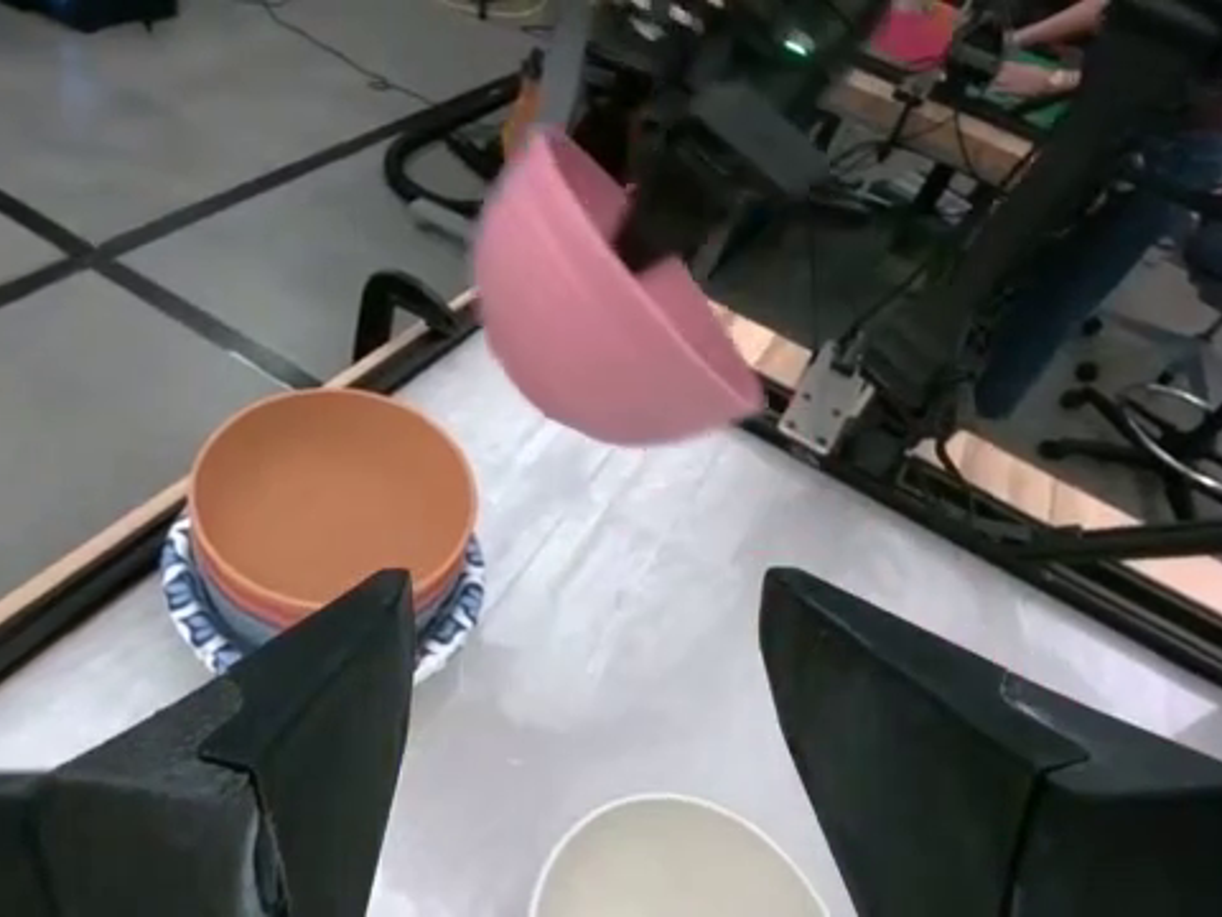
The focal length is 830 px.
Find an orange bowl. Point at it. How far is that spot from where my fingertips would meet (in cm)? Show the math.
Where the fingertips would meet: pixel (588, 610), depth ≈ 11.0 cm
Orange bowl: pixel (332, 485), depth ≈ 50.9 cm
Ahead = object depth − fingertip depth = 50.9 − 11.0 = 39.9 cm
Right of the fingertips ≈ -12.1 cm
Down from the fingertips ≈ -0.7 cm
Total distance = √(ahead² + right² + down²) = √(39.9² + (-12.1)² + (-0.7)²) = 41.7 cm
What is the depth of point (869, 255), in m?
2.805
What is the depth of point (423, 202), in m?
2.513
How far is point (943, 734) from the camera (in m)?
0.068
